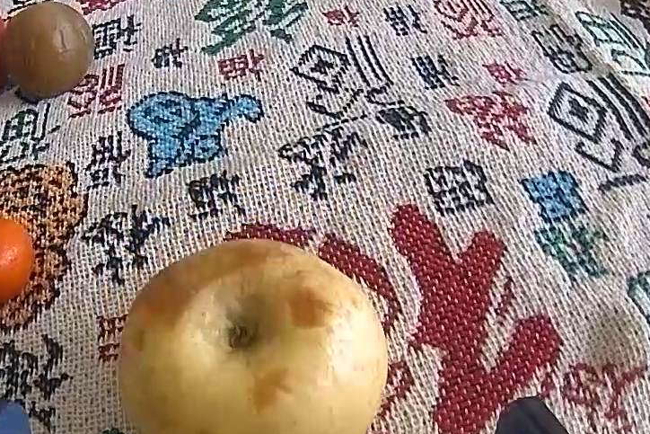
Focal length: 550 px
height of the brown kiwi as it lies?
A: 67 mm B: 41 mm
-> B
